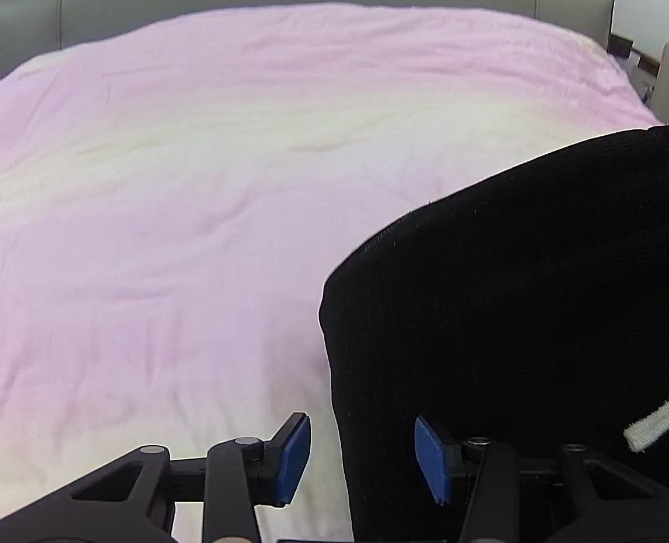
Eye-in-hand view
At what distance from the camera does the surface at 273,222 appear?
Depth: 0.416 metres.
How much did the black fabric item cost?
The photo can't tell me what the black fabric item cost.
In terms of distance from the camera, by what margin does the surface at 142,196 exceed the surface at 4,386?
0.166 metres farther.
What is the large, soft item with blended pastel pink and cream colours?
A bed cover
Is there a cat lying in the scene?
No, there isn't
Please tell me the depth of the pink bedspread at 185,192 as seen from the camera.
Looks like 0.442 metres.
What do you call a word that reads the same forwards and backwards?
A word that reads the same in both directions is called a palindrome.
